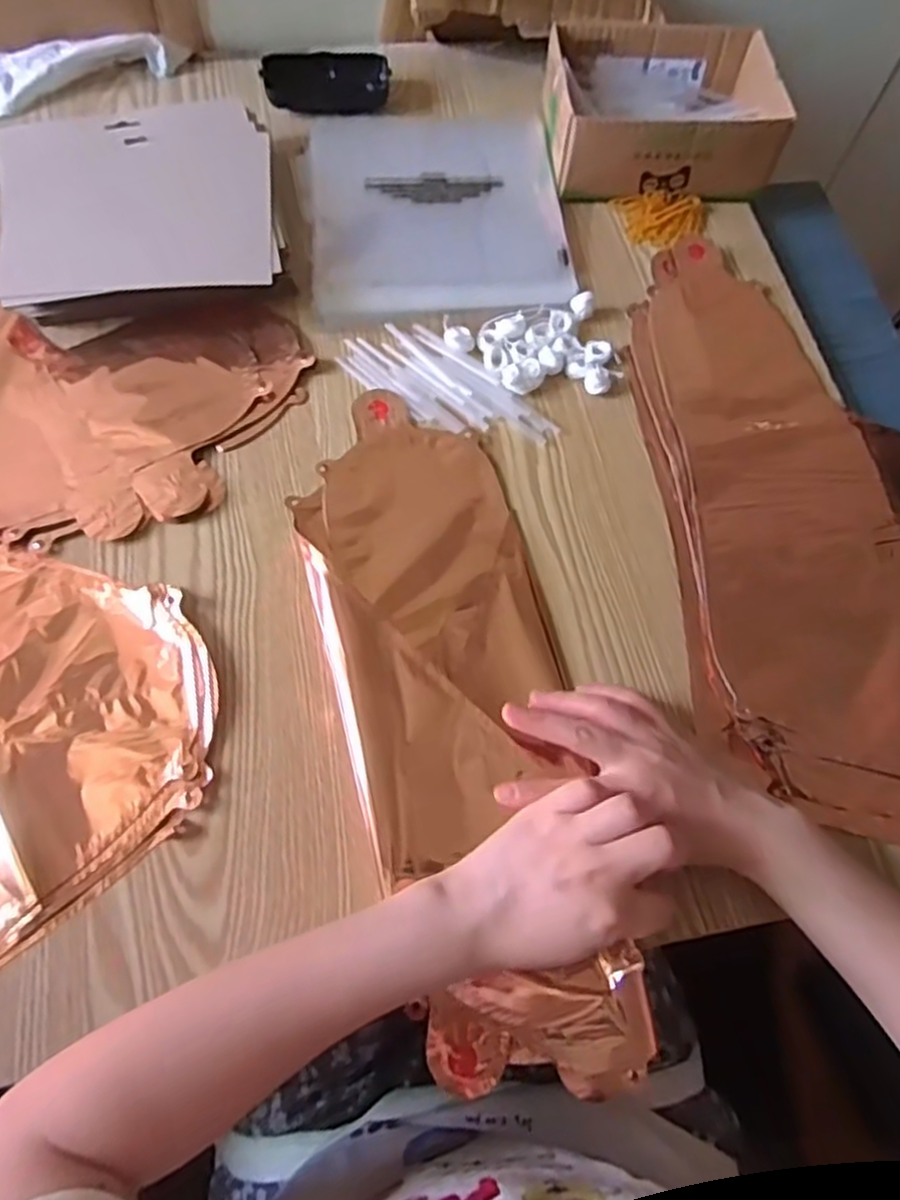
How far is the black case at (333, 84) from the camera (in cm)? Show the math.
Opposite edges: (262, 80), (390, 80)
True size ≈ 11.2 cm
Size in pixels = 390 − 262 = 128 px
Focal length ≈ 750 px
Depth = focal length × true size / size in pixels = 750 × 11.2 / 128 = 65.6 cm
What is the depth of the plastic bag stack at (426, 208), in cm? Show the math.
Opposite edges: (312, 220), (563, 220)
True size ≈ 20.6 cm
Size in pixels = 563 − 312 = 251 px
Depth = focal length × true size / size in pixels = 750 × 20.6 / 251 = 61.6 cm
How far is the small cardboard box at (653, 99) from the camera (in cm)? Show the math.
Opposite edges: (542, 109), (794, 109)
True size ≈ 21.2 cm
Size in pixels = 794 − 542 = 252 px
Depth = focal length × true size / size in pixels = 750 × 21.2 / 252 = 63.1 cm
